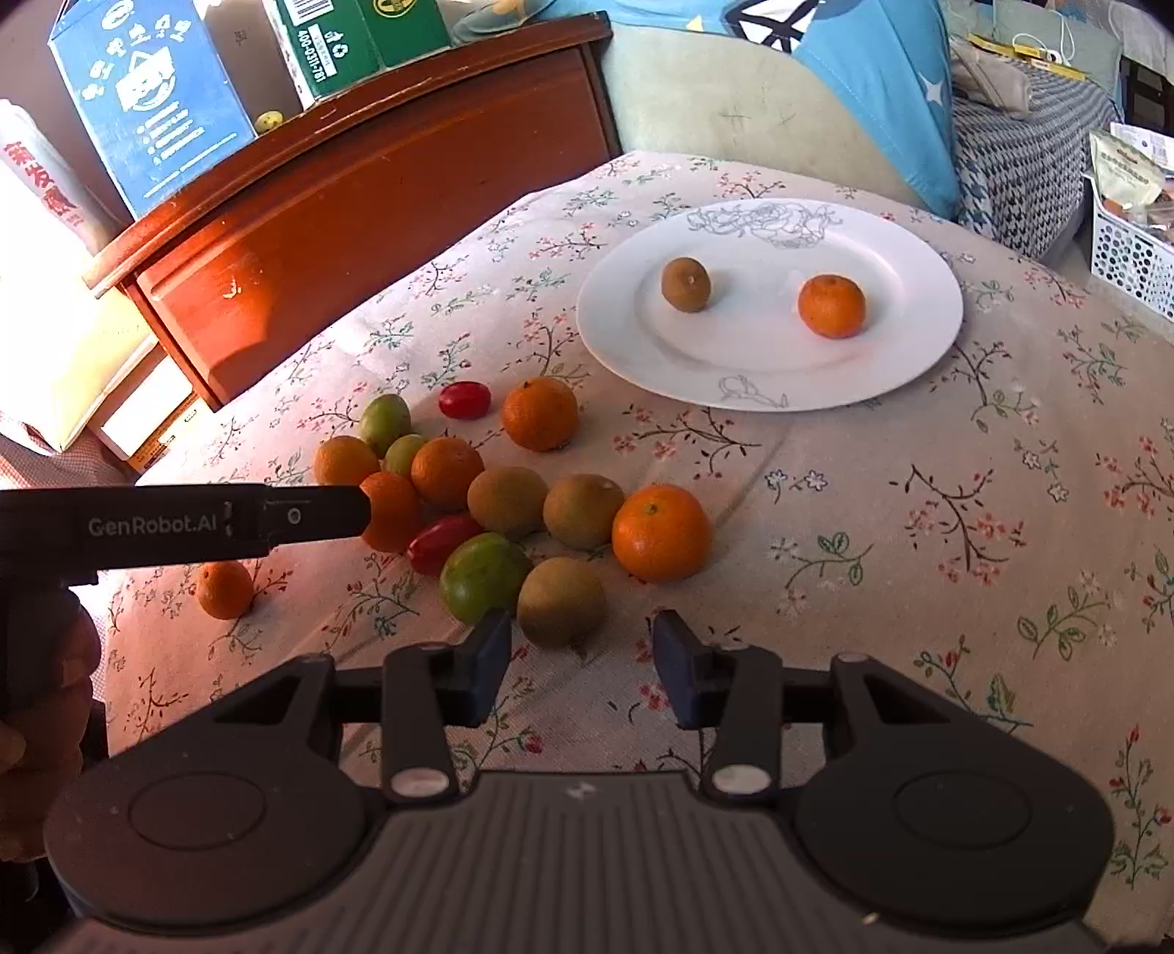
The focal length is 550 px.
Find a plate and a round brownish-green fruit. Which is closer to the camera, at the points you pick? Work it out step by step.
Plate: pixel (748, 352), depth ≈ 23.7 cm
Round brownish-green fruit: pixel (560, 601), depth ≈ 16.3 cm
Comparison: 16.3 < 23.7
Answer: round brownish-green fruit
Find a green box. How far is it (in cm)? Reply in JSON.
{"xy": [328, 67], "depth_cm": 27.6}
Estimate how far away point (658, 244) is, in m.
0.31
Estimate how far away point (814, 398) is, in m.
0.20
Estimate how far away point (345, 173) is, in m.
0.34
